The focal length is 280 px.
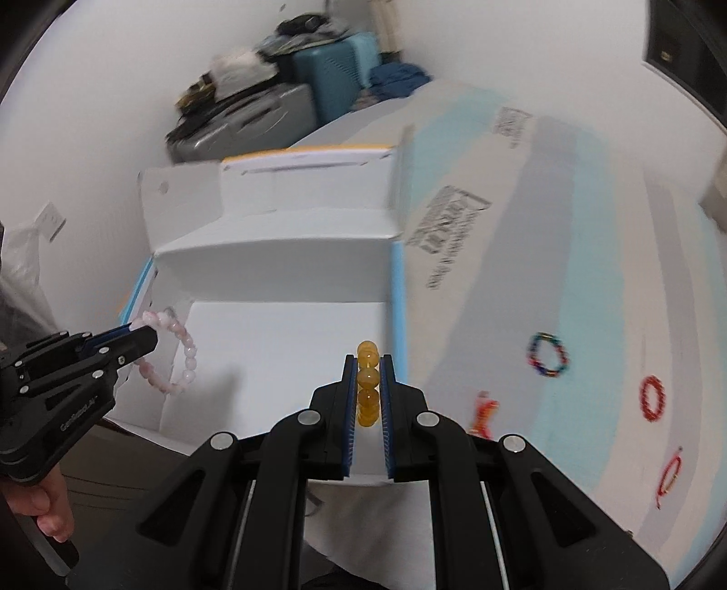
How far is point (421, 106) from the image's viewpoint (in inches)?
30.70

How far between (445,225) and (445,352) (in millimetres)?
238

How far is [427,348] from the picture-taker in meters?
0.341

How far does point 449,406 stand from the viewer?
0.980 feet

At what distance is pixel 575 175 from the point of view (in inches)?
22.18

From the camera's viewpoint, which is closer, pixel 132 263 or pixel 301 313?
pixel 301 313

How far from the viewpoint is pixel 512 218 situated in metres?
0.476

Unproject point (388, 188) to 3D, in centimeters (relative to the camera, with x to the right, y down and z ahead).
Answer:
(3.2, -19.4, 47.8)

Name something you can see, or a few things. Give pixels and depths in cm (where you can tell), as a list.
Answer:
- multicoloured bracelet [548, 361]
- red bead bracelet [652, 398]
- yellow bracelet [367, 390]
- red cord bracelet [671, 475]
- striped bedcover [567, 272]: 39.8 cm

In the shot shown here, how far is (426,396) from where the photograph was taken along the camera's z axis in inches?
12.10

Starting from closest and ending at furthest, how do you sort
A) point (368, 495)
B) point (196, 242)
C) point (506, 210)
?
1. point (368, 495)
2. point (196, 242)
3. point (506, 210)

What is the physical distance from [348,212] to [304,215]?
82 millimetres

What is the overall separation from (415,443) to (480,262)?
0.394 metres

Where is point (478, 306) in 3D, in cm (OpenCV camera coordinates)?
(14.9, 1.4, 37.1)

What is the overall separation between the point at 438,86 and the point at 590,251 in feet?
2.750

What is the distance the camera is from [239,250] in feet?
1.003

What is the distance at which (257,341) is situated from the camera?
357mm

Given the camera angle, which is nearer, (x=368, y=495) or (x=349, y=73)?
(x=368, y=495)
